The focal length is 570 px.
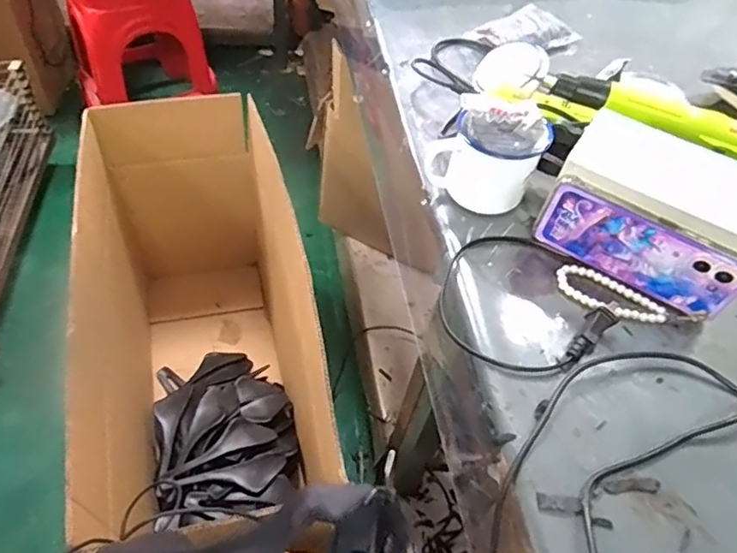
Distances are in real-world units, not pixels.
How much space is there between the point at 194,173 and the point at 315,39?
895 millimetres

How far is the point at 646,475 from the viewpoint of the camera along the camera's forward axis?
437 mm

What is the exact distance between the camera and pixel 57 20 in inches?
66.29

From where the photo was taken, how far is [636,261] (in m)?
0.525

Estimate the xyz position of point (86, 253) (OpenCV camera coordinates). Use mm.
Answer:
(-493, -40, 960)

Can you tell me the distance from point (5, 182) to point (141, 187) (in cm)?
40.9

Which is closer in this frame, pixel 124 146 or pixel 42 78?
pixel 124 146

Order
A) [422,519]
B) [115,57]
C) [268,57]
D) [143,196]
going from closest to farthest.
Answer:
1. [422,519]
2. [143,196]
3. [115,57]
4. [268,57]

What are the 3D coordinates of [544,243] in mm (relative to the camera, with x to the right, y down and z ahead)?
(169, -32, 567)

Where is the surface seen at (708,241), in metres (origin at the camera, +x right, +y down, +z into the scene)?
(0.271, -0.028, 0.482)

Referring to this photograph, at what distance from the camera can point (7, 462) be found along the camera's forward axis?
1.174 meters

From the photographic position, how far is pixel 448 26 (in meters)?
0.822

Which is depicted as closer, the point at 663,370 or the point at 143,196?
the point at 663,370

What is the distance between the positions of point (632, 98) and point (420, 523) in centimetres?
78.5

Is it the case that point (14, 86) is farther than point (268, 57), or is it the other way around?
point (268, 57)

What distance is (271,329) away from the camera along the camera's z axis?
141.2 centimetres

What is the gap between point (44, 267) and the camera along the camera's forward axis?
4.723 feet

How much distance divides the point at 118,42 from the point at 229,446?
3.734 ft

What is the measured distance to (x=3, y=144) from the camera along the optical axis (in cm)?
135.9

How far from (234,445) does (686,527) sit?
2.782 feet

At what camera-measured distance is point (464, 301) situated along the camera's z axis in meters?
0.525

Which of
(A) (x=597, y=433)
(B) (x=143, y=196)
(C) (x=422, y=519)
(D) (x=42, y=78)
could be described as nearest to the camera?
(A) (x=597, y=433)

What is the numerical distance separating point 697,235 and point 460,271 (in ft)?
0.622
